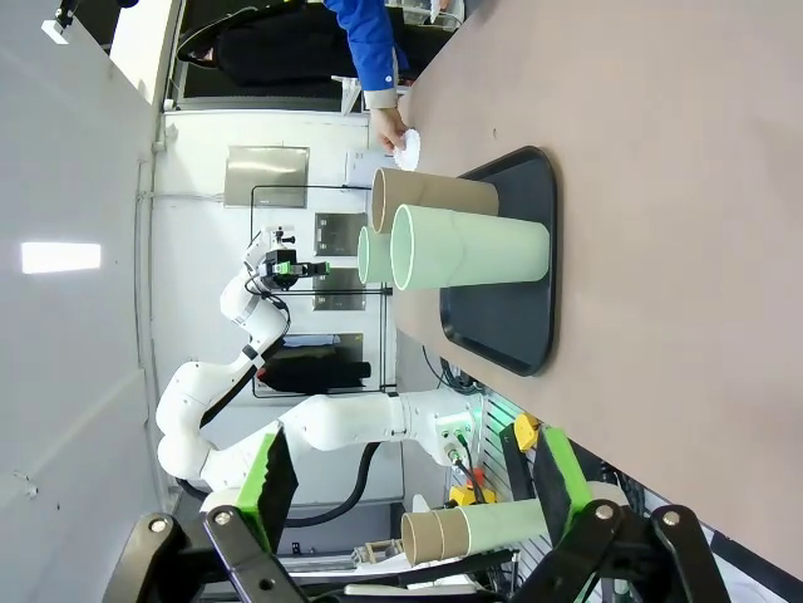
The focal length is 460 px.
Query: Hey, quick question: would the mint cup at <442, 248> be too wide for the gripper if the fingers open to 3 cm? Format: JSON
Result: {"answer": true}
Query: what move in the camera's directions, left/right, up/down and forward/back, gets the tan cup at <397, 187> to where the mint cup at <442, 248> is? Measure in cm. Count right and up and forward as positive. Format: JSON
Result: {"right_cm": 4.5, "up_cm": -9.1, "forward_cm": -11.5}
